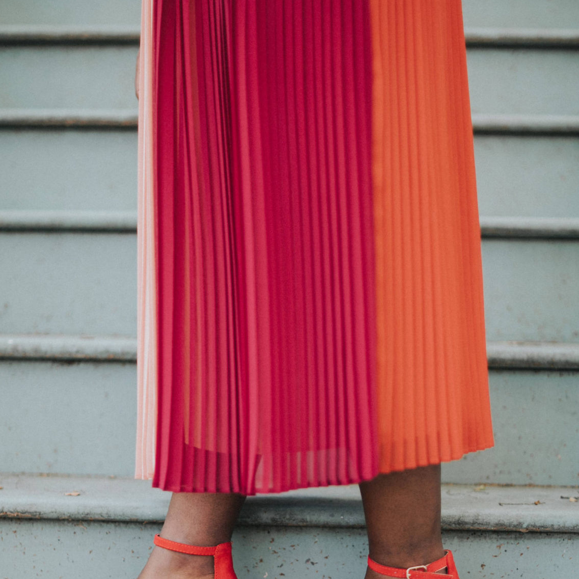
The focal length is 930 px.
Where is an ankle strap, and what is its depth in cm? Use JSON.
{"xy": [415, 571], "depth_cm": 100.0}
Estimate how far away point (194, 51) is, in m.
0.957
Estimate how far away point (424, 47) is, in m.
0.959
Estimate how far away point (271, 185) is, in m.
0.939
